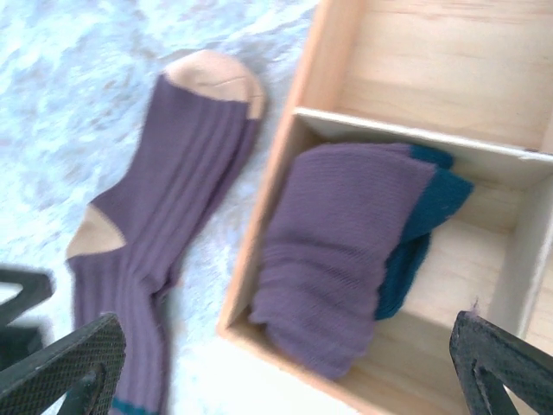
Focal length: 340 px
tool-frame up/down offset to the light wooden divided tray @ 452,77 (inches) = up: 2
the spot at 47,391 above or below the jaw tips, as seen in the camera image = below
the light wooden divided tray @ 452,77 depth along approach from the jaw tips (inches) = 5
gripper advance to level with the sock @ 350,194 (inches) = 2
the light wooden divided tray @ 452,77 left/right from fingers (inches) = right: 3
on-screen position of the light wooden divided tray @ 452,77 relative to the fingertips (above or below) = above
